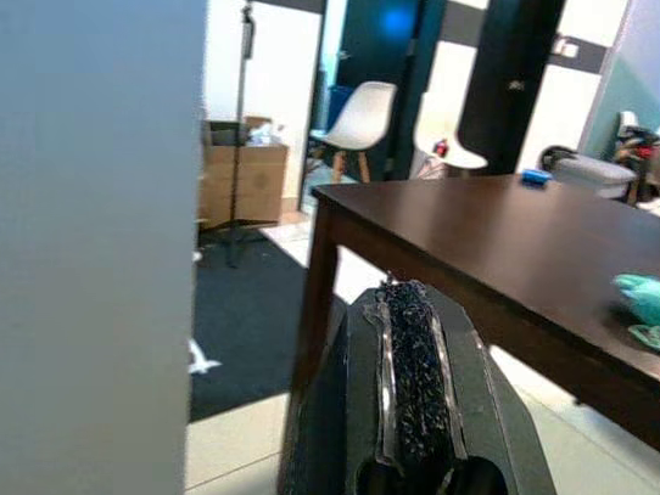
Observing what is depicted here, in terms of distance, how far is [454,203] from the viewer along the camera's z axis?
87.2 centimetres

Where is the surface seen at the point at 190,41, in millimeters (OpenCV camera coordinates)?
(-120, -178, 432)

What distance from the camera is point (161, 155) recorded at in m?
0.46

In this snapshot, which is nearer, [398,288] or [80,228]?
[398,288]

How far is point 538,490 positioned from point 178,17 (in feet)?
1.47

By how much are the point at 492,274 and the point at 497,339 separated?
0.271 feet

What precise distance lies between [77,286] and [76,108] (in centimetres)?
16.0

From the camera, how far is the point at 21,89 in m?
0.39

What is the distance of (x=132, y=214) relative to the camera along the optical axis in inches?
18.33

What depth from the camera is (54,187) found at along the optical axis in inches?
16.67

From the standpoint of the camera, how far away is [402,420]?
70 millimetres

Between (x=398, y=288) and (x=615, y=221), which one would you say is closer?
(x=398, y=288)

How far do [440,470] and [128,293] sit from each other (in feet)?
1.56

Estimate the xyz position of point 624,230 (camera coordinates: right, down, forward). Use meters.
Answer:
(0.541, -0.032, 0.900)

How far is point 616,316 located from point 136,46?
550 mm

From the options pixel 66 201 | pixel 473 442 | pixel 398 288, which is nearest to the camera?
pixel 473 442

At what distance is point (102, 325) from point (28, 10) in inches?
10.92

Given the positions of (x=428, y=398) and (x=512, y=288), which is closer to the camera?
(x=428, y=398)

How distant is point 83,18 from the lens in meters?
0.39

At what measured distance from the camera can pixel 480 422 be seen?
7.0 centimetres

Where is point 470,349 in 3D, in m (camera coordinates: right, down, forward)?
(0.023, 0.017, 0.082)

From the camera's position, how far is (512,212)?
0.89 metres

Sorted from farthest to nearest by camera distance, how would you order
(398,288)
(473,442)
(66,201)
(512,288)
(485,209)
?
(485,209) → (512,288) → (66,201) → (398,288) → (473,442)
